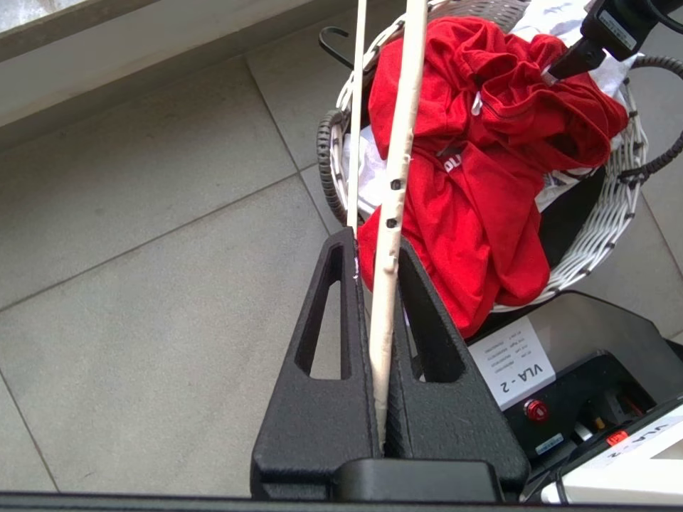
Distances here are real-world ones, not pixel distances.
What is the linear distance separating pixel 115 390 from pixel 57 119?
18.77 inches

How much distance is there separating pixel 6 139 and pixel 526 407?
2.967 feet

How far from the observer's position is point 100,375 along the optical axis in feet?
2.554

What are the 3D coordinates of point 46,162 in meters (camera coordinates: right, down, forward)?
(-0.527, -0.167, 0.802)

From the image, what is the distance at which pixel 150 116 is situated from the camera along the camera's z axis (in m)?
0.845

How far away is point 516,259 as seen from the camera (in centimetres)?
53.3

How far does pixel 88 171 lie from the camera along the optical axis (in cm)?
81.5

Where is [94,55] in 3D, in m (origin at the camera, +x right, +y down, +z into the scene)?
(-0.358, -0.291, 0.655)

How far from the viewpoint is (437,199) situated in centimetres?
53.0

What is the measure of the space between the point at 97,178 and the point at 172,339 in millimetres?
322

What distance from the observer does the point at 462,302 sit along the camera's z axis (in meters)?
0.496

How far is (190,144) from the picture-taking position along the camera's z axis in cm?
85.3

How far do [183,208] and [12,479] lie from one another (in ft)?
1.756

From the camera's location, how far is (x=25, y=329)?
30.06 inches

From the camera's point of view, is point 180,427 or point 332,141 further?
point 180,427

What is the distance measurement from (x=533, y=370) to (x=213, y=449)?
55.0 centimetres

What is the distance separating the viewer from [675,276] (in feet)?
3.184

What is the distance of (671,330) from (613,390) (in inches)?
17.02

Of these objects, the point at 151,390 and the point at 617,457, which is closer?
the point at 617,457

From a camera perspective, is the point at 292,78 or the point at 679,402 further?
the point at 292,78

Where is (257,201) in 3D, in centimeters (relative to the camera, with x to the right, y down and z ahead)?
(-15.7, -10.2, 86.5)
